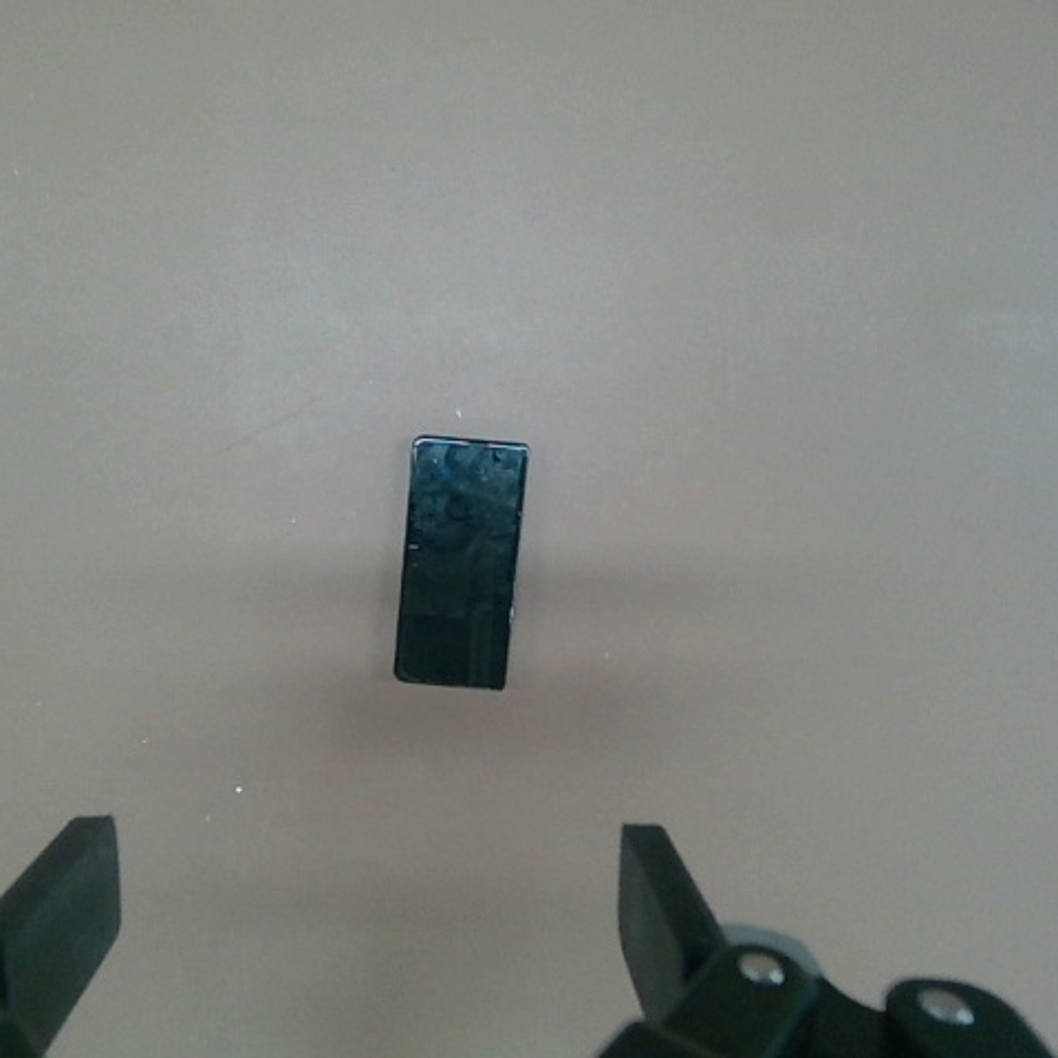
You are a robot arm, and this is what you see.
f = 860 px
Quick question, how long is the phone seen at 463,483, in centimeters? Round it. The maximum extent of the phone seen at 463,483 is roughly 15 cm.
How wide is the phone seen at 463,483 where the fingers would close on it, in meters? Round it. Width-wise, the phone seen at 463,483 comes in at 0.07 m.
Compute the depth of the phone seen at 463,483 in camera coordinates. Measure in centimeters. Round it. From the lens, the phone seen at 463,483 is about 53 cm away.
